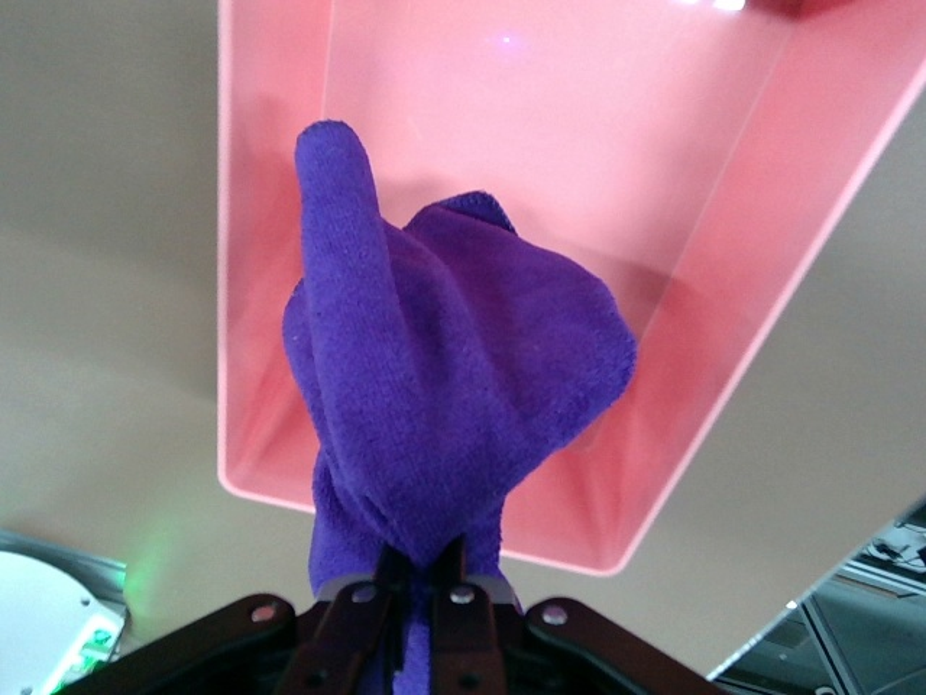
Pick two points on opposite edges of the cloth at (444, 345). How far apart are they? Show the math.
Real size: about 9.3 cm
Edges: (288, 358), (628, 331)
Size in pixels = sqrt((628 - 288)^2 + (358 - 331)^2) = 341 px
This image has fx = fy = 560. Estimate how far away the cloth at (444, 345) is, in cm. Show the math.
Distance from the camera = focal length * real size / size in pixels = 560 * 9.3 / 341 = 15.3 cm
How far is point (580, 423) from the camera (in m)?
0.14
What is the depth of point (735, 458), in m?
0.42
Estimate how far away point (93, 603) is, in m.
0.55
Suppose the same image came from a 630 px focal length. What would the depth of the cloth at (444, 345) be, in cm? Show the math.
Distance from the camera = focal length * real size / size in pixels = 630 * 9.3 / 341 = 17.2 cm
